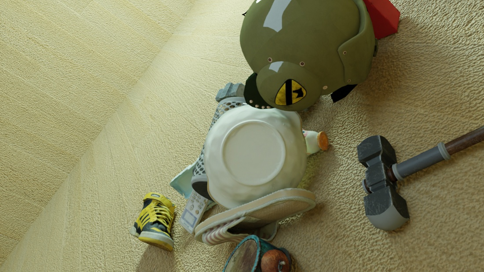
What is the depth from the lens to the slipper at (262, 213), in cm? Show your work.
Edges: (196, 240), (314, 195)
True span parallel to the image plane ≈ 22.0 cm
Span in the image = √((314 − 196)² + (240 − 195)²) = 126 px
Focal length ≈ 400 px
Distance = focal length × true span / span in the image = 400 × 22.0 / 126 = 69.8 cm
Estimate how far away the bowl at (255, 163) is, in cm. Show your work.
Edges: (244, 105), (244, 203)
True span parallel to the image plane ≈ 17.2 cm
Span in the image = 203 − 105 = 98 px
Distance = focal length × true span / span in the image = 400 × 17.2 / 98 = 70.2 cm
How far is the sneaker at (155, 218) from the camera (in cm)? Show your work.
Edges: (168, 198), (148, 244)
True span parallel to the image plane ≈ 12.5 cm
Span in the image = √((168 − 148)² + (244 − 198)²) = 50 px
Distance = focal length × true span / span in the image = 400 × 12.5 / 50 = 100.0 cm
